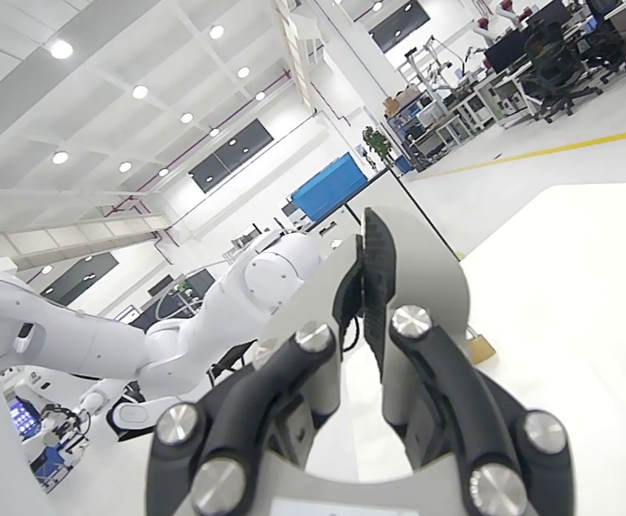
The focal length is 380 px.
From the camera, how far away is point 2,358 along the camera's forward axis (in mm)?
572

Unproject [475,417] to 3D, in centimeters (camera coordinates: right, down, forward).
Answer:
(2.9, 2.8, 6.6)

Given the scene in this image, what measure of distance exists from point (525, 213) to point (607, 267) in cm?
31.8

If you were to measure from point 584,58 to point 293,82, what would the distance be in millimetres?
4651

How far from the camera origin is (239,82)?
6.571m

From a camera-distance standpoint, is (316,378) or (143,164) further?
(143,164)

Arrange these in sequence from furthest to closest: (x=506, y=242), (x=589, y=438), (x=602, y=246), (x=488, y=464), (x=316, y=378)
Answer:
(x=506, y=242)
(x=602, y=246)
(x=589, y=438)
(x=316, y=378)
(x=488, y=464)

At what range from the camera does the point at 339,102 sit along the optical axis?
6.703 meters

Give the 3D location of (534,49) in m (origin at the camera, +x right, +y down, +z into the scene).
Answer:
(2.600, -2.434, 3.941)

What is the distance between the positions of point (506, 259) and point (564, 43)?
458.8 centimetres

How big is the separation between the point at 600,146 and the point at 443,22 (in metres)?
5.446

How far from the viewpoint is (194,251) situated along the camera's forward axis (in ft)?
21.922

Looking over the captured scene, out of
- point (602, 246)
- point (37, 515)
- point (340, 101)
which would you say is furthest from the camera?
point (340, 101)

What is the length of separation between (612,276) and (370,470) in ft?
1.280

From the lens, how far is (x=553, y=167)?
9.365 ft

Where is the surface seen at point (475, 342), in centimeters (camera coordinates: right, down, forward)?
(21.8, 11.0, 48.5)

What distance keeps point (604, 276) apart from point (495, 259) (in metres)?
0.250

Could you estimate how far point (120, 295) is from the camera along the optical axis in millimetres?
6724

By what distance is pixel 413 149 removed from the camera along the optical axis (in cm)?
666.5

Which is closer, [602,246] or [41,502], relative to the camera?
[41,502]

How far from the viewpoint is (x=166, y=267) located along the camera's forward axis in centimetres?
678.3

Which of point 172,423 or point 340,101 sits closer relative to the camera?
point 172,423

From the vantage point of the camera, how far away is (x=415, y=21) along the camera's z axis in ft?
21.564
